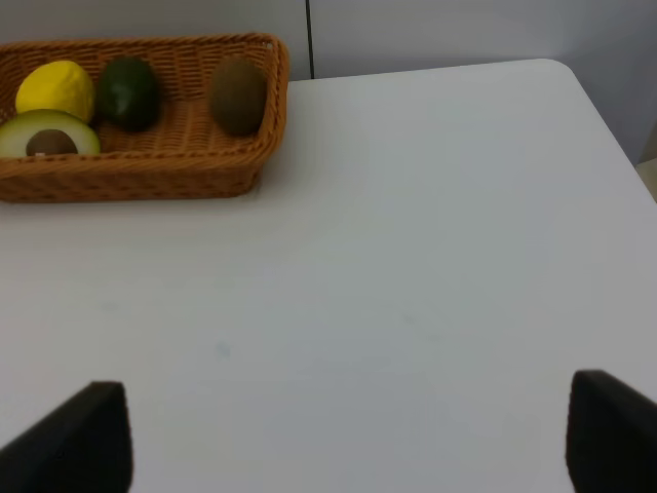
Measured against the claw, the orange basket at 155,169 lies left.
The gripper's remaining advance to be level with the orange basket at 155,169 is 0.37 m.
